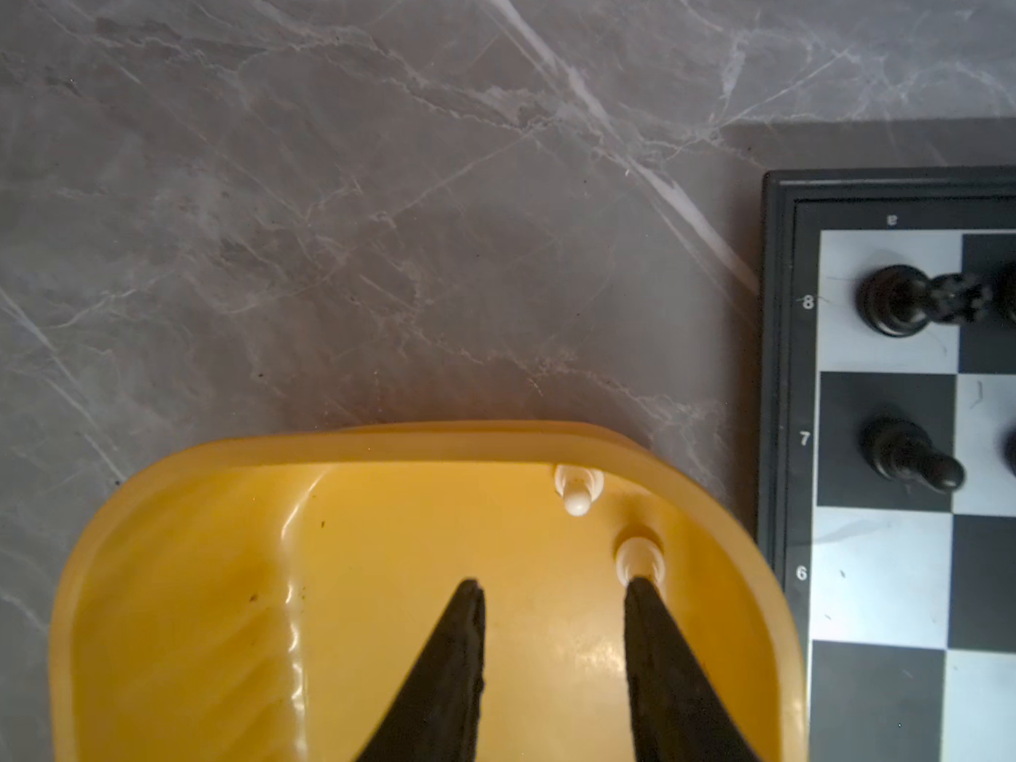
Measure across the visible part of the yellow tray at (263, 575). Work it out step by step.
Real size ~ 15.5 cm
Edge pixels: (57, 598), (783, 598)
Apparent size = 783 - 57 = 726 px
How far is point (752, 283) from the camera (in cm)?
15.5
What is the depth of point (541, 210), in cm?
16.1
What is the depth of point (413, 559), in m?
0.166
